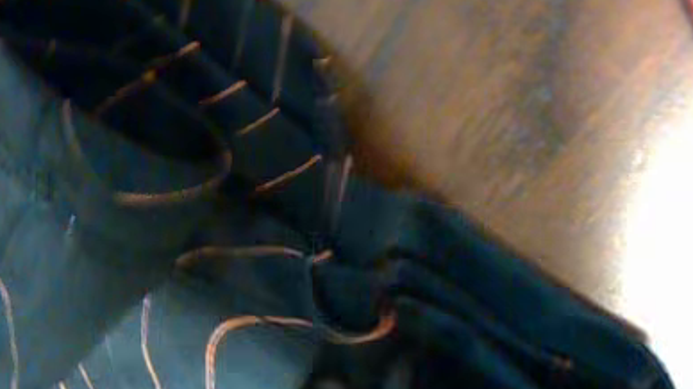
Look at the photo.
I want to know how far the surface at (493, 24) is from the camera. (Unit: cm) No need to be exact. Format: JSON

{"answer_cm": 8}

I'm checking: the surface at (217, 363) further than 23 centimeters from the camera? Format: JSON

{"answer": false}

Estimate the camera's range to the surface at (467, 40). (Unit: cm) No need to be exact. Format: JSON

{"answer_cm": 8}

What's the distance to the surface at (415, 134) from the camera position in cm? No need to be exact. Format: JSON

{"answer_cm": 8}

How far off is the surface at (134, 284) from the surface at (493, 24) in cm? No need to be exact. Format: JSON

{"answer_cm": 6}

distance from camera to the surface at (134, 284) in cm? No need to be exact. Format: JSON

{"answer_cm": 9}

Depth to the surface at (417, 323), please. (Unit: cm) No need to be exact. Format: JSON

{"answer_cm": 9}

